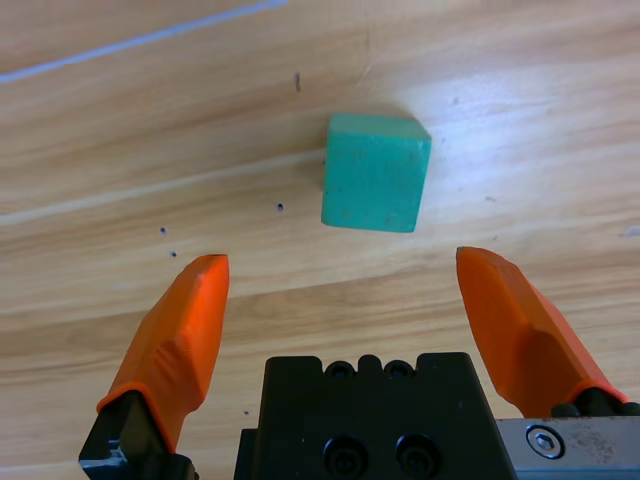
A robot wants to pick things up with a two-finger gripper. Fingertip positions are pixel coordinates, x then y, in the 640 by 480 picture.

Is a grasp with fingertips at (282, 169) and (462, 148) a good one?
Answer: Yes

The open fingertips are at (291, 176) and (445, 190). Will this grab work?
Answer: Yes

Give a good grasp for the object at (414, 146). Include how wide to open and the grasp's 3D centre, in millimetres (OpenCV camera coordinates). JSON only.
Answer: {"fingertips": [[304, 157], [437, 170]], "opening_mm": 62, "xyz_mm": [24, -37, 184]}

